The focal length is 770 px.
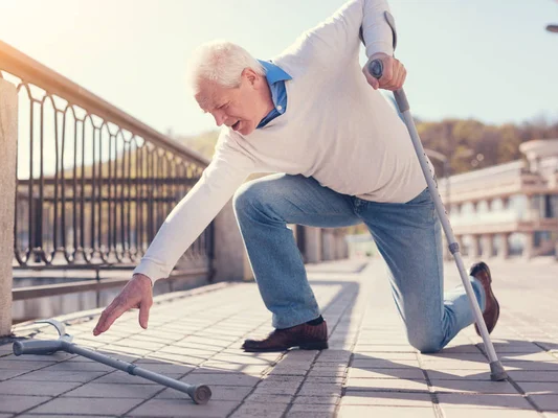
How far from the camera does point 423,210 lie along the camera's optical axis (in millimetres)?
3623

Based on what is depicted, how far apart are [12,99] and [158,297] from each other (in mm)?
3170

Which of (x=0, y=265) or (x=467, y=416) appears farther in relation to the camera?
(x=0, y=265)

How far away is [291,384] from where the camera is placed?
2855 mm

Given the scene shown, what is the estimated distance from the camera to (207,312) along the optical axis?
5567 mm

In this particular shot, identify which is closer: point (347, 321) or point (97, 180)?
point (347, 321)

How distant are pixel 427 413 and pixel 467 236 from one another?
66.5 meters

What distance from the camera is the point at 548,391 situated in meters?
2.73

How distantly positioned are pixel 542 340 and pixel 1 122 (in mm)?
3068

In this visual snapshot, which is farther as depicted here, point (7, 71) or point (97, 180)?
point (97, 180)

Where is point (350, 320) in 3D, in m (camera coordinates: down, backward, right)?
(0.76, -5.27, 0.49)

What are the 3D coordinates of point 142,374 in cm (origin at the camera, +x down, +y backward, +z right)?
(59, -273, -48)

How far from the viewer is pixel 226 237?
9.98 meters

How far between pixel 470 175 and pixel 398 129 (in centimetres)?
6907

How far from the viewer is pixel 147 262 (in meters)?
2.80

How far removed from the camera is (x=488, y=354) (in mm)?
2953

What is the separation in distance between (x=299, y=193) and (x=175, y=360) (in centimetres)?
99

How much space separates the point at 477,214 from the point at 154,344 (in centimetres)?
6322

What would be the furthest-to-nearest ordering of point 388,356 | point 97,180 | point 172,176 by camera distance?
point 172,176 → point 97,180 → point 388,356

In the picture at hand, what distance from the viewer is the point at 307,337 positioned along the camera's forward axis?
372 cm

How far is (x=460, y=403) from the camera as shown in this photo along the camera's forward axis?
2525 millimetres

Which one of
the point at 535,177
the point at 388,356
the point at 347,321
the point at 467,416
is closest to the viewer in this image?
the point at 467,416

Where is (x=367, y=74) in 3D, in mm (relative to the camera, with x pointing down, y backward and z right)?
(-515, -2951, 341)
